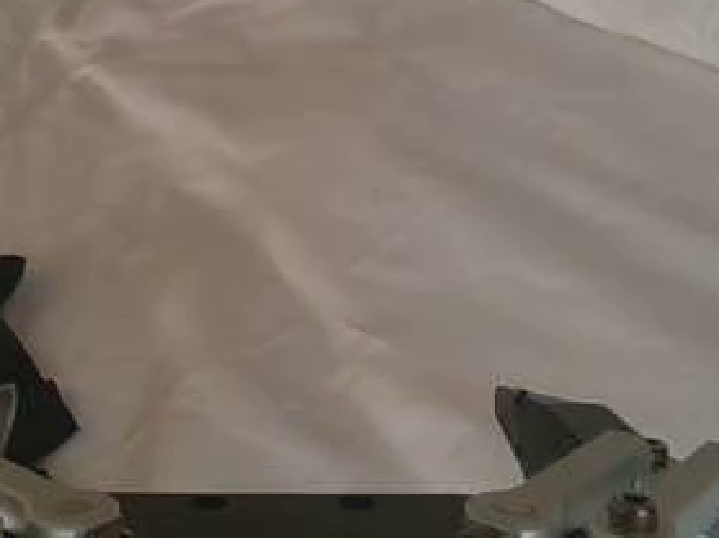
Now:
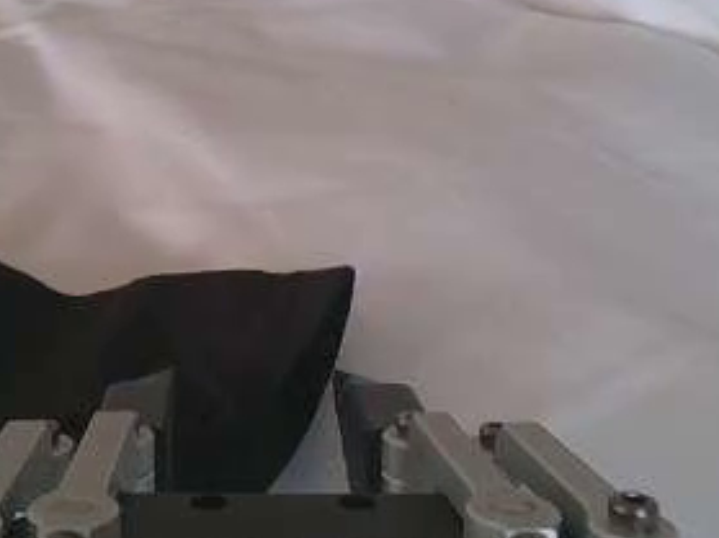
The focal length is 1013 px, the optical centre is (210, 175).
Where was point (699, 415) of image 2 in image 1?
[459, 220]
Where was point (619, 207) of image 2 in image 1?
[440, 121]
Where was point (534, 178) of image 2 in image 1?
[399, 114]
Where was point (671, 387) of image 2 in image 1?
[450, 211]
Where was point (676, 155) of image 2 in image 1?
[474, 81]
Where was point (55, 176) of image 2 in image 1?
[141, 174]
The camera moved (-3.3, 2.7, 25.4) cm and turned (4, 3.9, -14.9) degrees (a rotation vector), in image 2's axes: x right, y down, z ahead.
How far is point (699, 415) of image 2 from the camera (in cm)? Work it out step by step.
Same point in image 1: (459, 220)
Lens distortion: small
With the camera's turn undone = (459, 220) rotated by (-4, -3.9, 14.9) degrees = (360, 343)
Disparity in x = 360 - 699 = -339 px
Pixels from centre = 360 - 210 = 150 px
Depth = (focal length * move right - pixels from centre * move ahead) / disparity = (1013 * (-3.3) - 150 * 25.4) / (-339) = (-3342.9 - 3810) / (-339) = -7152.9 / (-339) = 21.1 cm
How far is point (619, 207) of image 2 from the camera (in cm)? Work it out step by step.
Same point in image 1: (440, 121)
Lens distortion: small
With the camera's turn undone = (440, 121) rotated by (-4, -3.9, 14.9) degrees = (366, 243)
Disparity in x = 366 - 619 = -253 px
Pixels from centre = 366 - 210 = 156 px
Depth = (focal length * move right - pixels from centre * move ahead) / disparity = (1013 * (-3.3) - 156 * 25.4) / (-253) = (-3342.9 - 3962.4) / (-253) = -7305.3 / (-253) = 28.9 cm
